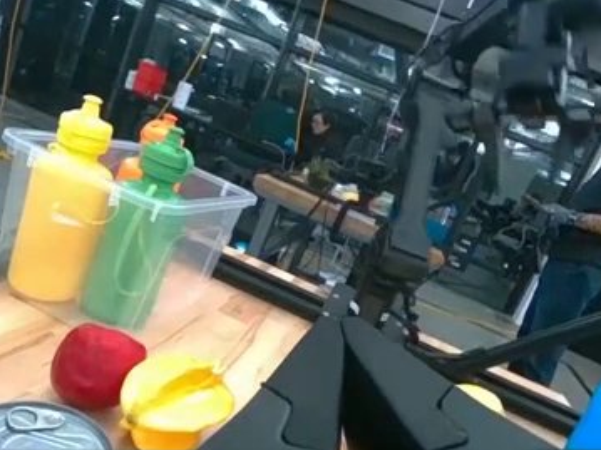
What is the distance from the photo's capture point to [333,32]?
469.8 centimetres

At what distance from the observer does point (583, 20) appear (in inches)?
21.08

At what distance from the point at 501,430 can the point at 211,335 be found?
57.2cm

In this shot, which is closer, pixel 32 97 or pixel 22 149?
pixel 22 149

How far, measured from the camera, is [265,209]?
2162mm

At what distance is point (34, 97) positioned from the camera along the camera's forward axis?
15.821 feet

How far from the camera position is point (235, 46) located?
468.1 centimetres

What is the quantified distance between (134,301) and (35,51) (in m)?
5.002

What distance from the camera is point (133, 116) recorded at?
4547 mm

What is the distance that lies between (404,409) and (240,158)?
4588 mm

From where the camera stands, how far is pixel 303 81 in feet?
15.319

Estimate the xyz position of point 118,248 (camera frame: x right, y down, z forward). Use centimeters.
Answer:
(-16.6, 2.2, 49.1)

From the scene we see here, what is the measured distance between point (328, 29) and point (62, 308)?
4548mm

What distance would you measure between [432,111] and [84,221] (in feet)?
1.689

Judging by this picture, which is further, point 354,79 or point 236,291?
point 354,79

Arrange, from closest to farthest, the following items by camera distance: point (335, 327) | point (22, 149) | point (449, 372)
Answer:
point (335, 327) → point (22, 149) → point (449, 372)

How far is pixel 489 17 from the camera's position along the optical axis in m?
0.691

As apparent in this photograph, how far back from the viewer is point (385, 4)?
467.6 centimetres

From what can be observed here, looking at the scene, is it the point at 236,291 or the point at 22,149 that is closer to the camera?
the point at 22,149

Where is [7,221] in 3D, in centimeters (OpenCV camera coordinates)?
(-27.7, -0.3, 50.9)

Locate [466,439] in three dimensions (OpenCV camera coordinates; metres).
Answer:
(0.018, 0.024, 0.059)

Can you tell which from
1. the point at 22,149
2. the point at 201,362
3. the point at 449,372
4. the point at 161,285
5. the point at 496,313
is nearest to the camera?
the point at 201,362

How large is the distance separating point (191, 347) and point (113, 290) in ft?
0.336
